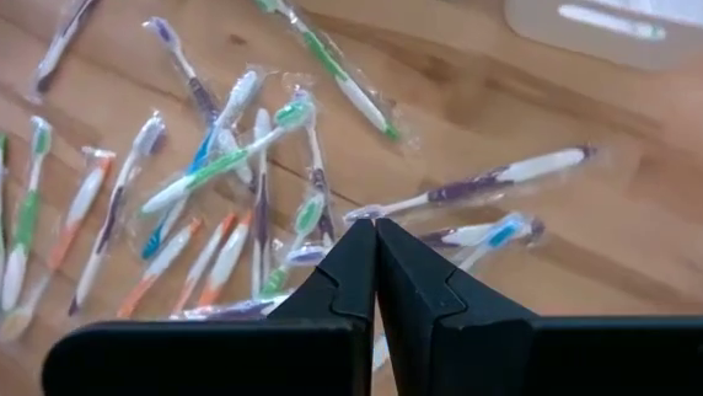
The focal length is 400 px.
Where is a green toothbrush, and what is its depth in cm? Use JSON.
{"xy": [41, 143], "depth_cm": 38.7}
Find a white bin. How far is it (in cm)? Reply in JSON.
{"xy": [570, 12], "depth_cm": 23.8}
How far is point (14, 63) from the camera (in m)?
0.411
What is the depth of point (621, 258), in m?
0.265
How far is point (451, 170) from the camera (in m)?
0.297
